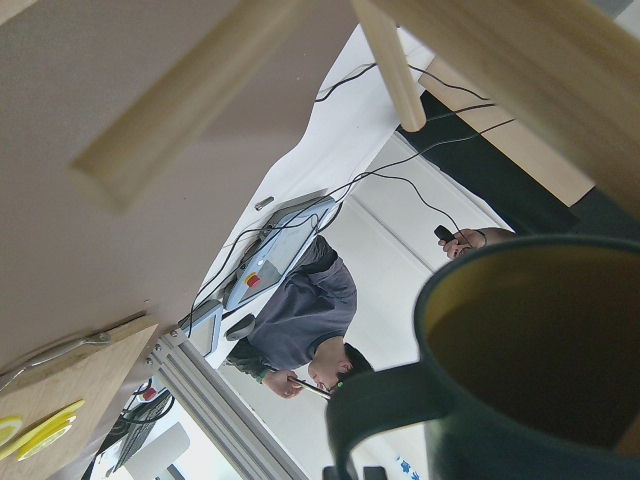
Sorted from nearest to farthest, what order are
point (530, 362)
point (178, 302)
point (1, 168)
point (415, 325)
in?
point (415, 325), point (530, 362), point (1, 168), point (178, 302)

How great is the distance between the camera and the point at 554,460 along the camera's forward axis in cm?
8.5

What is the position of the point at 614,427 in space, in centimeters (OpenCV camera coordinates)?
(9.2, 5.8, 14.5)

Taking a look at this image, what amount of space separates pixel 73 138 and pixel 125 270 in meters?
0.180

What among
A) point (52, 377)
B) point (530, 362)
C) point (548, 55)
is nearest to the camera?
point (548, 55)

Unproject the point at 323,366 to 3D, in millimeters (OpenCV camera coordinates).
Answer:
(12, 484, 1822)

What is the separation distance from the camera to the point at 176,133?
4.31 inches

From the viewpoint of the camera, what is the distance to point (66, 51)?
0.216 meters

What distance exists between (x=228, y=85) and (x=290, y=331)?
174.5 cm

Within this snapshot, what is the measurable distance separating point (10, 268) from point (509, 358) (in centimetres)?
29.8

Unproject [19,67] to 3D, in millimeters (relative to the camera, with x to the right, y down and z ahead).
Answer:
(-133, -78, 204)

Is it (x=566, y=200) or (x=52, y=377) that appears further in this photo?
(x=566, y=200)

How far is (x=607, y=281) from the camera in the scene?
0.432 feet

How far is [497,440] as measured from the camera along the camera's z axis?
0.092m

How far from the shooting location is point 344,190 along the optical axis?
116.5 centimetres

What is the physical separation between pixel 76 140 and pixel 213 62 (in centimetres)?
19.4

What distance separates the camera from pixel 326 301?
1769 mm

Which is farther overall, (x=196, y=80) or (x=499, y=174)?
(x=499, y=174)

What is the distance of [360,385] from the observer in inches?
4.54

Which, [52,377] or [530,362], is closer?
[530,362]

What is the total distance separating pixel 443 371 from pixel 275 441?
1.715ft

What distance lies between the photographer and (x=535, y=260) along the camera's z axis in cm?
13.7

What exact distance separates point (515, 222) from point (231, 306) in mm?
880
